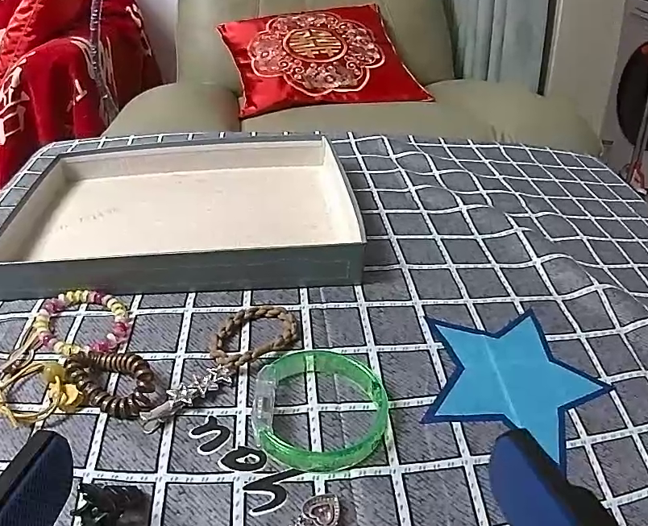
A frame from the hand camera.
How far is the heart pendant located at (320, 515) from me, looking through this camera? I need it in inches.
=> 8.2 inches.
Compute the depth of the shallow grey tray located at (172, 268) in camera coordinates. I need it in inches.
=> 12.9 inches.
What's the length of the vector from pixel (326, 226) to the worktop located at (495, 228)? I need it in inches.
=> 6.1 inches.
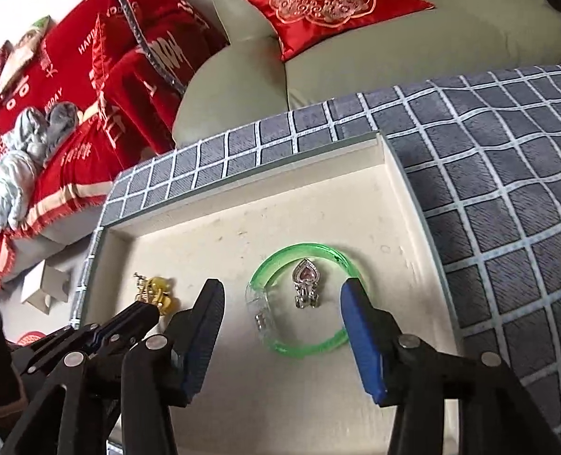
How far is the tray located at (242, 231) from me, looking through this camera? I need it in inches.
=> 9.4 inches.
Compute the depth of the charm located at (156, 290) in camera coordinates. I need it in inches.
=> 9.1 inches.
What's the length of the vector from the charm located at (156, 290) to pixel (67, 120)? I need it in inches.
=> 53.5 inches.
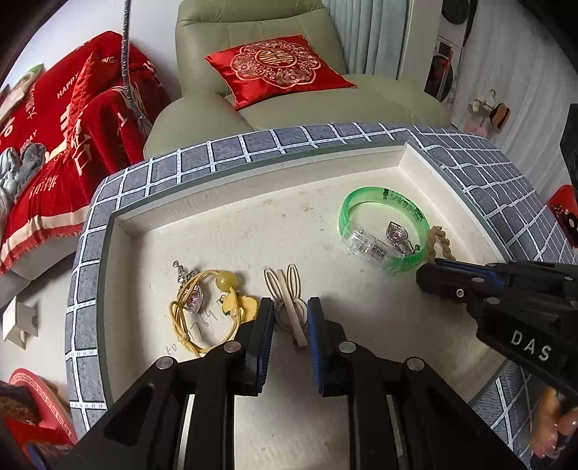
How far is the white tray located at (253, 203) from me, looking through this camera? I need it in inches.
=> 7.1 inches.
Compute the depth of pixel (451, 168) in camera coordinates. I need it in inches.
=> 9.0 inches.
What's the length of the vector from pixel (438, 266) to the rabbit clip located at (287, 307)? I need it in inches.
=> 4.0 inches.
